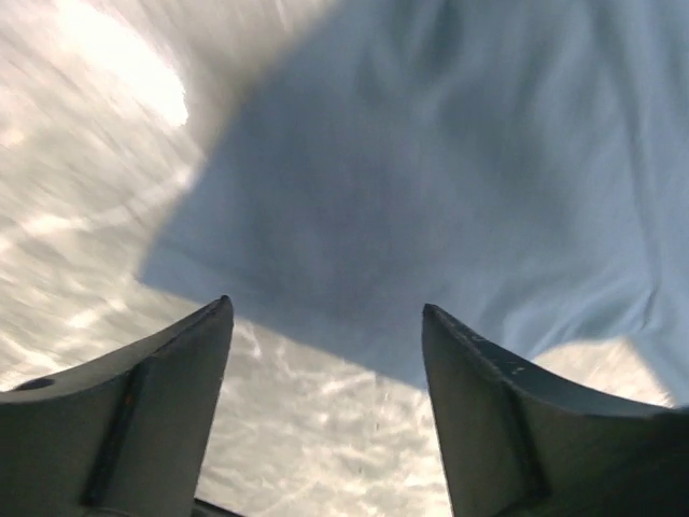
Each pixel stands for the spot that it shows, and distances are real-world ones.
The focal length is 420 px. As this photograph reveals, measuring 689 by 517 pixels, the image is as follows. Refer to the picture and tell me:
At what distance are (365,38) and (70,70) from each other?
0.099 m

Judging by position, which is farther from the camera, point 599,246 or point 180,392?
point 599,246

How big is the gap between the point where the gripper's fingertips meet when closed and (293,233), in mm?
46

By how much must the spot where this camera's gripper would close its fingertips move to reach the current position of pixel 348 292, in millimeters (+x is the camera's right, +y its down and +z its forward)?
(8, -3, 51)

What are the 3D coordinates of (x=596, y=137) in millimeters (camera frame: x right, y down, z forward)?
(108, -52, 177)

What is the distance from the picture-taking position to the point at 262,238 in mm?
180

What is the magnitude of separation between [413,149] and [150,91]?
0.325 ft

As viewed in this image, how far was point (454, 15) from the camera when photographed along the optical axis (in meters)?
0.146

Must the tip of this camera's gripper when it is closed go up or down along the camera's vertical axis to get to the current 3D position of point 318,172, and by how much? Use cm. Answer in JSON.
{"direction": "up", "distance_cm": 5.3}

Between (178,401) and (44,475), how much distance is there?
43 millimetres

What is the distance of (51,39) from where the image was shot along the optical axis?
13.3 cm

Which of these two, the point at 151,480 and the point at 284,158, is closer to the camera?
the point at 151,480

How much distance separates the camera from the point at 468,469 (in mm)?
95

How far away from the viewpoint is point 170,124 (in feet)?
0.494

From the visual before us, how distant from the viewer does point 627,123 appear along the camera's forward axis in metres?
0.175

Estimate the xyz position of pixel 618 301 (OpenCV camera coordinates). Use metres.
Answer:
(0.149, 0.021, 0.225)

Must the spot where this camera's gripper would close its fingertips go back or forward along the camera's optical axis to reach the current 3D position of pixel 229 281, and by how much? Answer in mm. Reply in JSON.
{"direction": "forward", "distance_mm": 39}

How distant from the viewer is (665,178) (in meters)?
0.192

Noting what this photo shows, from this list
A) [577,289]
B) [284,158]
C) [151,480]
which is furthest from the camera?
[577,289]

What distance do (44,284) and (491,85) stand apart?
19.9cm

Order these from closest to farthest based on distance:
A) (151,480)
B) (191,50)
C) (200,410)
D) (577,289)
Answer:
(151,480) → (200,410) → (191,50) → (577,289)

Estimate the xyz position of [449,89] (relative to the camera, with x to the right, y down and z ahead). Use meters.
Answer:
(0.040, -0.065, 0.159)

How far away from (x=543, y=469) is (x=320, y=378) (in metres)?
0.175

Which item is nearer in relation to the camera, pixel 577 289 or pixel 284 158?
pixel 284 158

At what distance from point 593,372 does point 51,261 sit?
29.6cm

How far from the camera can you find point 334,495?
288 millimetres

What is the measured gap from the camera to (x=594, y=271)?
0.213 m
